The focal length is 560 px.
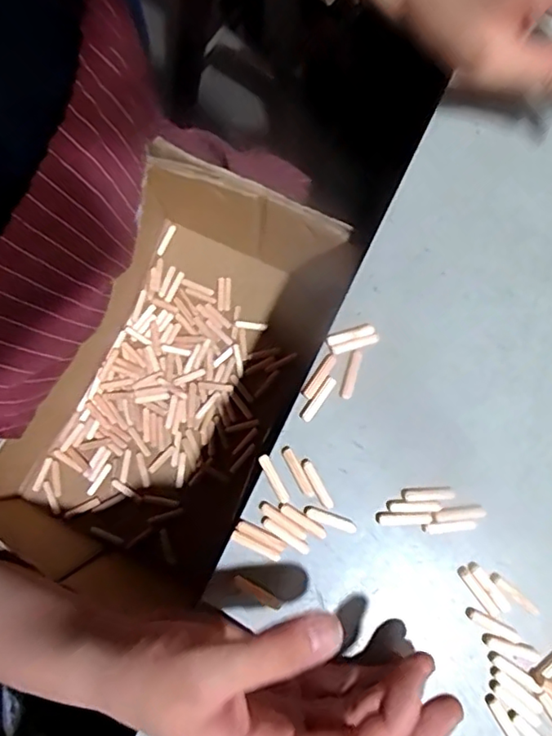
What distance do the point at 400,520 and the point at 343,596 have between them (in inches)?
2.08

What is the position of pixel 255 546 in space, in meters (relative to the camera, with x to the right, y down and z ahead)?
(-0.011, 0.100, 0.317)

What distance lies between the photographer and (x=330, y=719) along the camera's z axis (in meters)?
0.276

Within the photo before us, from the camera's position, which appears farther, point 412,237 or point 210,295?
point 210,295

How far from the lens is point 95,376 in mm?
486

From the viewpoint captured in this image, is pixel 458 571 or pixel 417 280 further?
pixel 417 280

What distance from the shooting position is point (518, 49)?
0.947 feet

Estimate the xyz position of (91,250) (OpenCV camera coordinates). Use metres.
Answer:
(-0.102, -0.065, 0.313)

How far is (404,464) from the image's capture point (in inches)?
12.92

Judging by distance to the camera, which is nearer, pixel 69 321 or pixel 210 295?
pixel 69 321

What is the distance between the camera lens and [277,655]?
0.248m

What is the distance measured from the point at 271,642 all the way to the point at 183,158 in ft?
1.062

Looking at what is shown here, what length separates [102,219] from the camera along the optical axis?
31.0cm

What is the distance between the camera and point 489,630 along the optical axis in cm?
31.2

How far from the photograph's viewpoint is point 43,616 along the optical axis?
31.0 centimetres

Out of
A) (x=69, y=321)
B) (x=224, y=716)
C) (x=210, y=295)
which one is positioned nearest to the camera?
(x=224, y=716)

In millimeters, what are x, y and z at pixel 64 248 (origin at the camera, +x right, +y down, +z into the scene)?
(-110, -62, 293)

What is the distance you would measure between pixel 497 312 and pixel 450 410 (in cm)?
6.9

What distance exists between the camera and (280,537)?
318mm

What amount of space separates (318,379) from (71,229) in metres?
0.159

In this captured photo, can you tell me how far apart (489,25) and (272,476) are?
0.262 metres

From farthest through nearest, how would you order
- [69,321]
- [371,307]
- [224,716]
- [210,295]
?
[210,295] > [371,307] > [69,321] > [224,716]

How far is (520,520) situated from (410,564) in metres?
0.069
